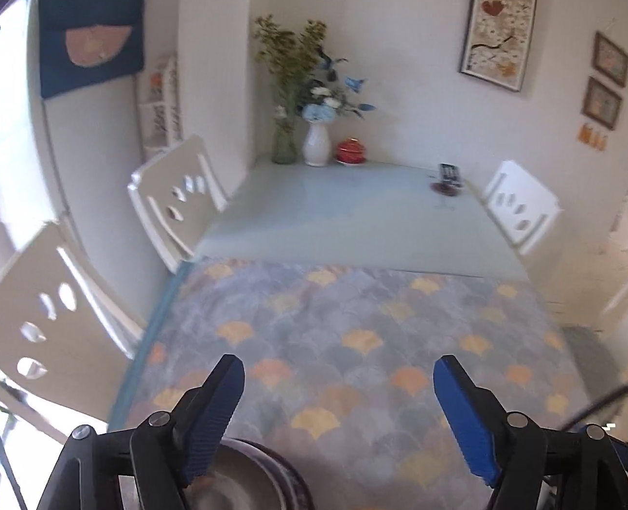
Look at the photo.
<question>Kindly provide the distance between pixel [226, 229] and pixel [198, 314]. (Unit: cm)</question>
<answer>27.2cm</answer>
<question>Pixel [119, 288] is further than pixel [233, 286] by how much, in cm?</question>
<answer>56.2cm</answer>
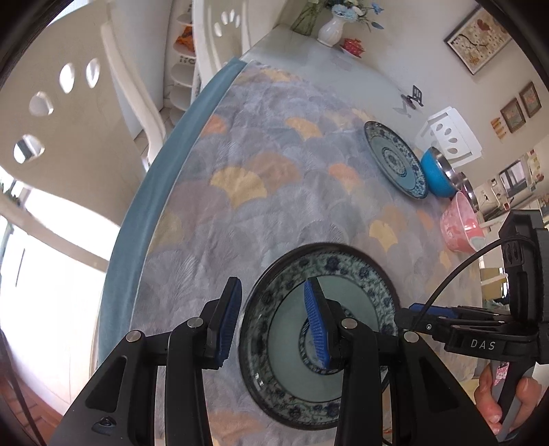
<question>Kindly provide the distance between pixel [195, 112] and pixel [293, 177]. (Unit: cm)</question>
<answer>14.7cm</answer>
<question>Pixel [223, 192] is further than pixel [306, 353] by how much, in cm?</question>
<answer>4.0cm</answer>
